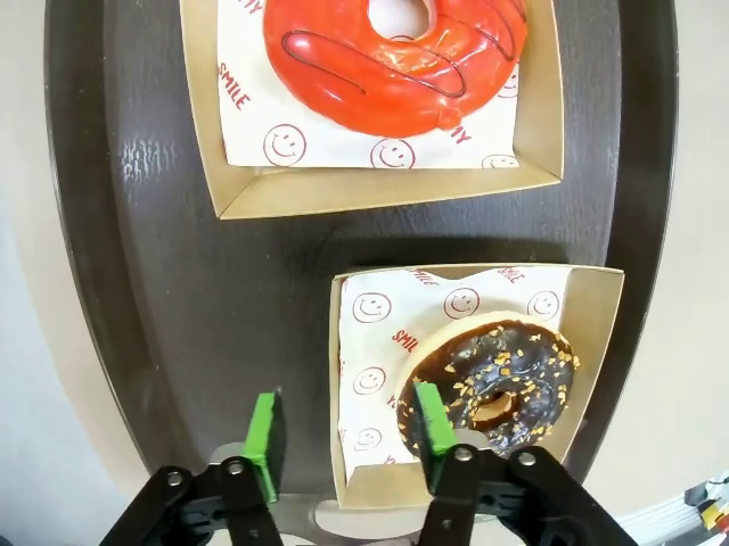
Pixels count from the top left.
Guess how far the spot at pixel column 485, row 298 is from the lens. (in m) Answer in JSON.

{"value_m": 0.19}

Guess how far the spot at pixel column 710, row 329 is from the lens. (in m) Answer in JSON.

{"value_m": 0.23}

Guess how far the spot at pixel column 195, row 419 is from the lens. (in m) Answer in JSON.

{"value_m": 0.23}

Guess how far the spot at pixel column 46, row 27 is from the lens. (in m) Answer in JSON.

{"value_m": 0.13}

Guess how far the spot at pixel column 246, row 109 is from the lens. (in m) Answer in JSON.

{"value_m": 0.15}

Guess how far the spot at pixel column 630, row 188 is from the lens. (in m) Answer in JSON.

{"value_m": 0.18}

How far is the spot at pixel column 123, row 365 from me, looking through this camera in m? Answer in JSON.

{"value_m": 0.21}

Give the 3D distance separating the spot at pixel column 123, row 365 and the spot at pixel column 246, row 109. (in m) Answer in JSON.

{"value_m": 0.16}

